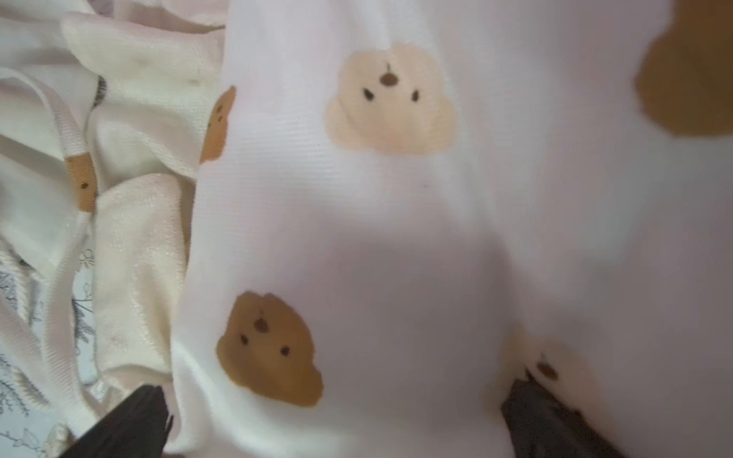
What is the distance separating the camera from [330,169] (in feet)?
0.299

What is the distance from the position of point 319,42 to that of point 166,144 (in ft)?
0.380

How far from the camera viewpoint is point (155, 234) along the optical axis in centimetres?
16.3

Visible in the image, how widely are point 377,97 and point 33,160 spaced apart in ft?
0.694

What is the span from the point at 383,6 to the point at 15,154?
224 mm

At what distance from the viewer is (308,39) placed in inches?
3.56

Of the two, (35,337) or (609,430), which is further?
(35,337)

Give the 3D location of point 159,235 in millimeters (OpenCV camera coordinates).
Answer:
(-99, 3, 163)

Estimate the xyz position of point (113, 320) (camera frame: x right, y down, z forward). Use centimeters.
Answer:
(-12.5, 4.2, 16.7)

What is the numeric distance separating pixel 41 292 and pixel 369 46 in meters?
0.225

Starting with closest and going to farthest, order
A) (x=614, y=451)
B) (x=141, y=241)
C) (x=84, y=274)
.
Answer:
(x=614, y=451)
(x=141, y=241)
(x=84, y=274)

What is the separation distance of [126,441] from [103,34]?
6.62 inches

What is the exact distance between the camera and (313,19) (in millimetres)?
89

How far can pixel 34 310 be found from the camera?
18.8 centimetres

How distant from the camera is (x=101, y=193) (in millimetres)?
174

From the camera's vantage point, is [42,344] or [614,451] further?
[42,344]

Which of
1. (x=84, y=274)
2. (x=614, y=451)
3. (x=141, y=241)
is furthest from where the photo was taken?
(x=84, y=274)

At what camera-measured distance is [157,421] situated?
9.2 centimetres

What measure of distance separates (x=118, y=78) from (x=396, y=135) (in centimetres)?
16.5

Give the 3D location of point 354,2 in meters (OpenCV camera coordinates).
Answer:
(-0.003, -0.052, 0.085)

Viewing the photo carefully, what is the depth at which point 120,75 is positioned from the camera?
0.167 meters

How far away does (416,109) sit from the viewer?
84 mm

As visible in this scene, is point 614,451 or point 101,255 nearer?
point 614,451
